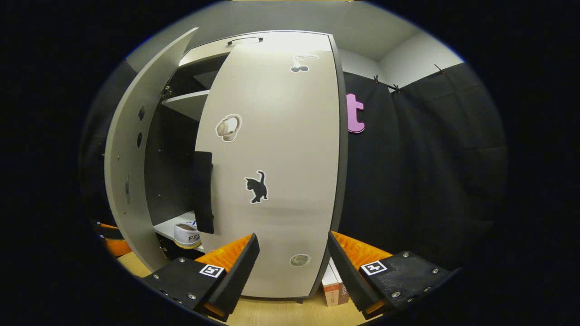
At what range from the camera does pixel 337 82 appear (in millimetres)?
238

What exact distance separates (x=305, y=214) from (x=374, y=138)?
69.4 centimetres

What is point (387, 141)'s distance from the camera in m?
0.68

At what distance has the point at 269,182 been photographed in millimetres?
218

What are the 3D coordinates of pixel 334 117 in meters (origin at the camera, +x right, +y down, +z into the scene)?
(0.077, -0.098, 0.232)

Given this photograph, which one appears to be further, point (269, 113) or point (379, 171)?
point (379, 171)

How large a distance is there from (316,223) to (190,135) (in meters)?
0.58

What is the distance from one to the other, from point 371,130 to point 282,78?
26.13 inches

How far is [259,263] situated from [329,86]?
1.369 ft

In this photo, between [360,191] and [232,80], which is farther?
[360,191]

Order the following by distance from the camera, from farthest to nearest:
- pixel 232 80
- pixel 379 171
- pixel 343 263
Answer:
1. pixel 379 171
2. pixel 232 80
3. pixel 343 263

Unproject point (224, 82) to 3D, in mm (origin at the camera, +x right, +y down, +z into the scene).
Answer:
(-125, -180, 205)

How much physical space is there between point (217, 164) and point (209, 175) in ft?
0.12

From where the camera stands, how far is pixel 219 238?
0.677ft

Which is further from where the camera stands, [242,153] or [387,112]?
[387,112]

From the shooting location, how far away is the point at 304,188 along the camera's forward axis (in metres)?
0.23

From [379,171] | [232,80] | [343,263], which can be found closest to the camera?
[343,263]

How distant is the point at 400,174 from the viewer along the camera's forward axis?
0.67 metres

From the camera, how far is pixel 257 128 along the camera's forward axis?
0.705 ft

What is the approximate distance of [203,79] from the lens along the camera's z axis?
387mm

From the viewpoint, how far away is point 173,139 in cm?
37.3

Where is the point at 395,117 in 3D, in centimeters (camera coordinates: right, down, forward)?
(67.1, -36.3, 69.0)

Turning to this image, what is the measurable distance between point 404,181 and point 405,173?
51mm
